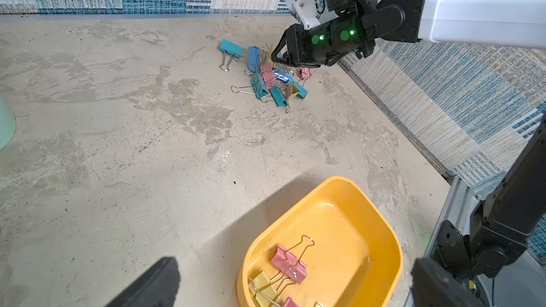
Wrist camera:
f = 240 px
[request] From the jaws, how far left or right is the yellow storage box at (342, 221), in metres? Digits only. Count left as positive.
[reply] -0.080
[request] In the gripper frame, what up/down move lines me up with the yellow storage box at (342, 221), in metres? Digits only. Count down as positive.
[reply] 0.246
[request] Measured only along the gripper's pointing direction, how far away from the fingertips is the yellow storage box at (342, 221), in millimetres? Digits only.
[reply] 260
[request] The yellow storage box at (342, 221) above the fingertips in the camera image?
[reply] yes
